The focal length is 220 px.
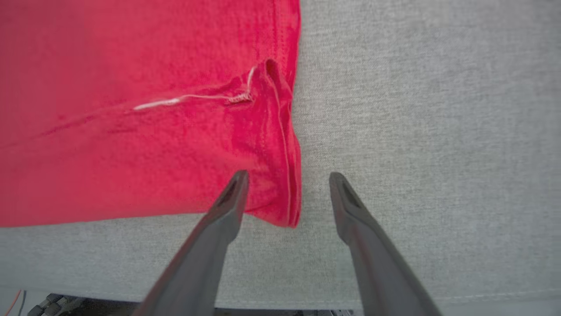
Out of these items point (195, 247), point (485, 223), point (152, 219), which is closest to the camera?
point (195, 247)

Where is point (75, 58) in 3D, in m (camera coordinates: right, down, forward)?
(-0.134, -0.065, 0.136)

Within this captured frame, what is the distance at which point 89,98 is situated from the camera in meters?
0.136

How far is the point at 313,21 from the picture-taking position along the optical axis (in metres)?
0.120

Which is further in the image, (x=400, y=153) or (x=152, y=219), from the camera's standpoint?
(x=152, y=219)

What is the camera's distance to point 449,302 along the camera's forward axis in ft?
0.383

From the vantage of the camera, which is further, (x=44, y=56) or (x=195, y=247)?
(x=44, y=56)

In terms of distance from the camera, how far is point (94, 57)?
0.134m

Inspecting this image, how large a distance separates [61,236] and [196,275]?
0.156 m

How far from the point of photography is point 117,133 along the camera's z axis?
135mm

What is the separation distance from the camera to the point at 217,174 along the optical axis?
5.02 inches

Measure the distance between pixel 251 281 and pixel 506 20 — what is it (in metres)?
0.205

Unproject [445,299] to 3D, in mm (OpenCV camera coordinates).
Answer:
(94, 81, 117)

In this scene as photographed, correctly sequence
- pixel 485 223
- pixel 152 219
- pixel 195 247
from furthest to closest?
pixel 152 219, pixel 485 223, pixel 195 247

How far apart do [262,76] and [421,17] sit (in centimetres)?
9.1

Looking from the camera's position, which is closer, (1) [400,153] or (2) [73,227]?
(1) [400,153]

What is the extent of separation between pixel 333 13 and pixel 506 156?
120mm

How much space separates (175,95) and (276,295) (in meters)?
0.135

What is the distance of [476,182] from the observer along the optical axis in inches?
4.35

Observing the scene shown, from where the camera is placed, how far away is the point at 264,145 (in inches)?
4.78

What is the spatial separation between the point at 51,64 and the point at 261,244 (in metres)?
0.186

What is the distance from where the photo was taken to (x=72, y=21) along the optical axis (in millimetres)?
134

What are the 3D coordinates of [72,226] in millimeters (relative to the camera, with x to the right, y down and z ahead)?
(-143, 48, 144)
